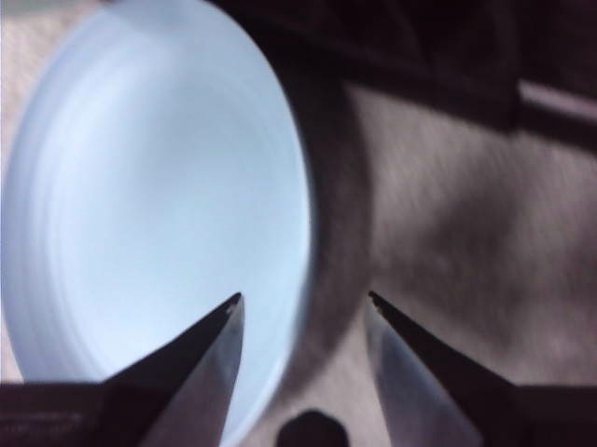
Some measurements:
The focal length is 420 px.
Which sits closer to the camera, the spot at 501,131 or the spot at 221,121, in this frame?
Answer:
The spot at 501,131
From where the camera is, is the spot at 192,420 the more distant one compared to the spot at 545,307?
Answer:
No
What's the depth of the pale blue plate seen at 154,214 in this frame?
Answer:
21.0 centimeters
